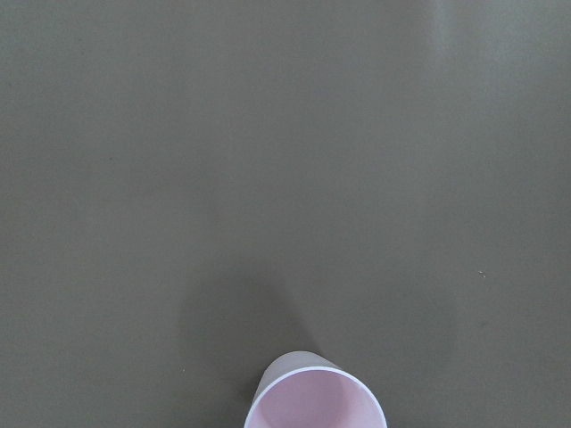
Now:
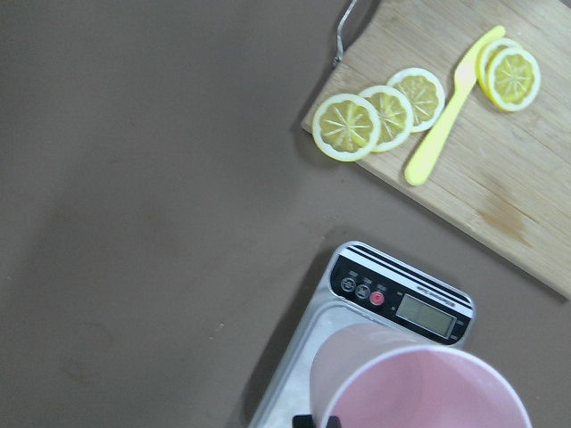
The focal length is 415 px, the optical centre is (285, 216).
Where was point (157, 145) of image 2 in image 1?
[522, 290]
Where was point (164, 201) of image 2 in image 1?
[552, 347]
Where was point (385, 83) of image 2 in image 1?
out of view
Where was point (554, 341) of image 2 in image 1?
out of view
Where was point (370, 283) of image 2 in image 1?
out of view
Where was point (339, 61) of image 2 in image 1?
out of view
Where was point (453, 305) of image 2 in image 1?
out of view
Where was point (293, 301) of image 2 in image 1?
out of view
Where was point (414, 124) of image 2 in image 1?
out of view
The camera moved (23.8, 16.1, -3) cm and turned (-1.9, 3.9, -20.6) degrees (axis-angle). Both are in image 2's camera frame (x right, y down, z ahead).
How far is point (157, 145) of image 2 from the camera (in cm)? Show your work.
Match in image 1: (522, 290)
Lens distortion: small
Corrected for the turn = (522, 290) rotated by (1.9, -3.9, 20.6) degrees = (448, 344)
Shift in x = 448 − 157 = 291 px
Pixels from centre = 448 − 285 = 163 px
Depth = (focal length × move right − pixels from centre × move ahead) / shift = (415 × 23.8 − 163 × (-3)) / 291 = (9877 − (-489)) / 291 = 10366 / 291 = 35.6 cm
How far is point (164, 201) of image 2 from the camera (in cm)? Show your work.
Match in image 1: (552, 347)
Lens distortion: small
Corrected for the turn = (552, 347) rotated by (1.9, -3.9, 20.6) degrees = (454, 404)
Shift in x = 454 − 164 = 290 px
Pixels from centre = 454 − 285 = 169 px
Depth = (focal length × move right − pixels from centre × move ahead) / shift = (415 × 23.8 − 169 × (-3)) / 290 = (9877 − (-507)) / 290 = 10384 / 290 = 35.8 cm
